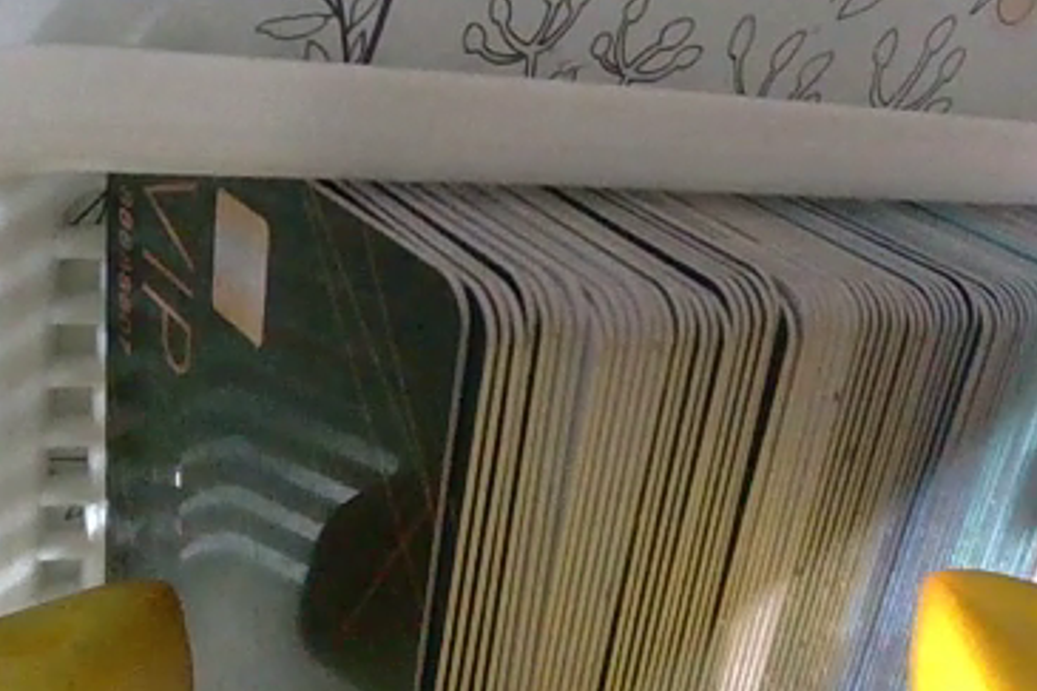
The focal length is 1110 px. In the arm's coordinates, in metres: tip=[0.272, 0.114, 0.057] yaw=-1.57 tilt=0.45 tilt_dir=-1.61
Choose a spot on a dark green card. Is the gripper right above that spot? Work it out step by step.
Dark green card: pixel (305, 439)
Going straight down, the gripper lands at: (553, 629)
Gap right in the image ≈ -0.017 m
Gap up in the image ≈ 0.021 m
Image right, in the arm's axes = (cos(yaw), sin(yaw)) = (cos(-1.57), sin(-1.57)) = (0.001, -1.000)
Image up, in the arm's axes = (-sin(yaw), cos(yaw)) = (1.000, 0.001)
Move = gap right × image right + gap up × image up = -0.017 × (0.001, -1.000) + 0.021 × (1.000, 0.001) = (0.021, 0.017) m
Target = tip + move = (0.272, 0.114) + (0.021, 0.017) = (0.293, 0.131) m
Distance to move = √(0.021² + 0.017²) = 0.027 m
Lined up (within 0.02 m)? 0.027 ≥ 0.02, so no
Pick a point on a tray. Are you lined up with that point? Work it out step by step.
Tray: pixel (478, 109)
Going straight down, the gripper lands at: (553, 629)
Gap right in the image ≈ -0.002 m
Gap up in the image ≈ 0.045 m
Image right, in the arm's axes = (cos(yaw), sin(yaw)) = (cos(-1.57), sin(-1.57)) = (0.001, -1.000)
Image up, in the arm's axes = (-sin(yaw), cos(yaw)) = (1.000, 0.001)
Move = gap right × image right + gap up × image up = -0.002 × (0.001, -1.000) + 0.045 × (1.000, 0.001) = (0.045, 0.002) m
Target = tip + move = (0.272, 0.114) + (0.045, 0.002) = (0.317, 0.116) m
Distance to move = √(0.045² + 0.002²) = 0.045 m
Lined up (within 0.02 m)? 0.045 ≥ 0.02, so no
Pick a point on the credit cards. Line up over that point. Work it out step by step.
Credit cards: pixel (759, 464)
Going straight down, the gripper lands at: (553, 629)
Gap right in the image ≈ 0.012 m
Gap up in the image ≈ 0.021 m
Image right, in the arm's axes = (cos(yaw), sin(yaw)) = (cos(-1.57), sin(-1.57)) = (0.001, -1.000)
Image up, in the arm's axes = (-sin(yaw), cos(yaw)) = (1.000, 0.001)
Move = gap right × image right + gap up × image up = 0.012 × (0.001, -1.000) + 0.021 × (1.000, 0.001) = (0.021, -0.012) m
Target = tip + move = (0.272, 0.114) + (0.021, -0.012) = (0.293, 0.102) m
Distance to move = √(0.021² + (-0.012)²) = 0.024 m
Lined up already (within 0.02 m)? 0.024 ≥ 0.02, so no
